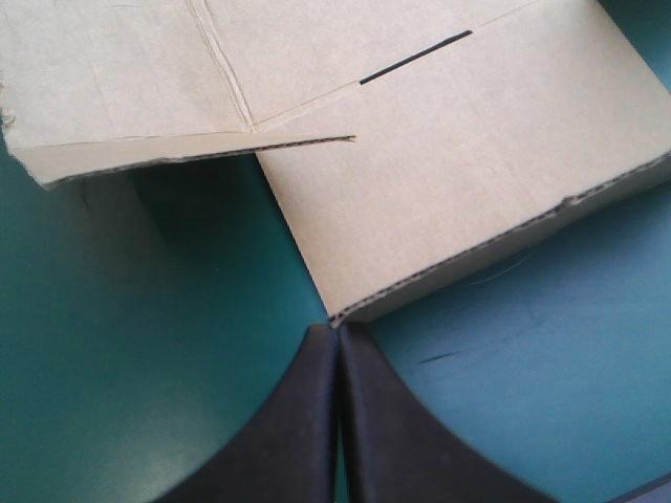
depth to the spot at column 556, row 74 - 9.1 in
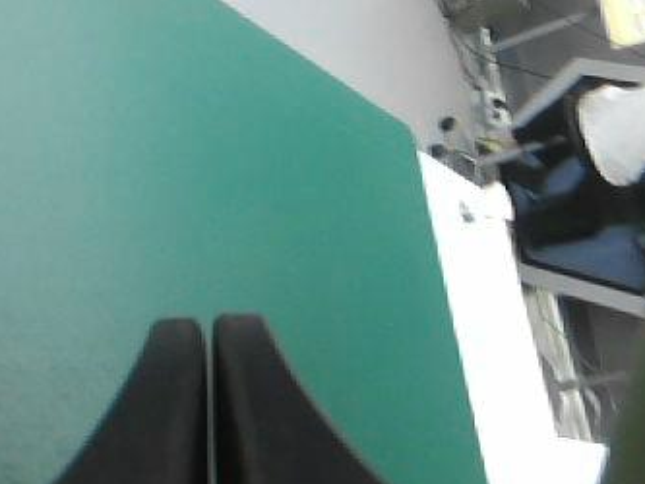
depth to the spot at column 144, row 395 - 3.8 in
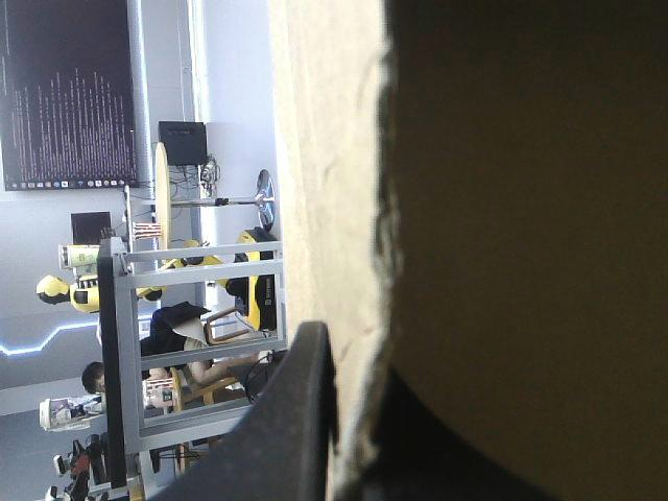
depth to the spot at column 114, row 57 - 212.6 in
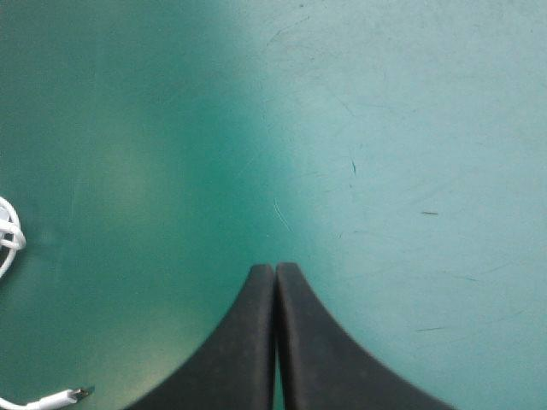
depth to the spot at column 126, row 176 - 11.2 in
